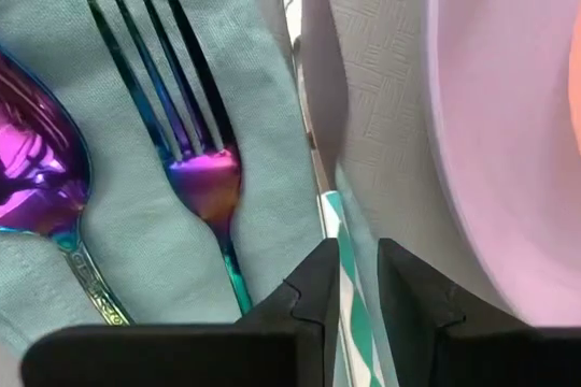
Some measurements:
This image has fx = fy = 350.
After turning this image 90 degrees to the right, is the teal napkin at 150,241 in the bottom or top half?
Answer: Top.
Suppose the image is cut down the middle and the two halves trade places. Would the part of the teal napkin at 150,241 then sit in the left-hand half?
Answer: No.
